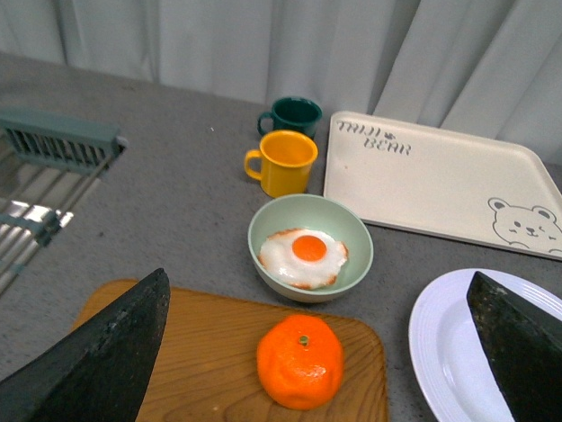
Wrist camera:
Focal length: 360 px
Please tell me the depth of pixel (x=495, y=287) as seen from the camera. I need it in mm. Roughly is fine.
90 mm
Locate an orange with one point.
(x=300, y=361)
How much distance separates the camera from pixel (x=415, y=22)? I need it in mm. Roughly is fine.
527 mm
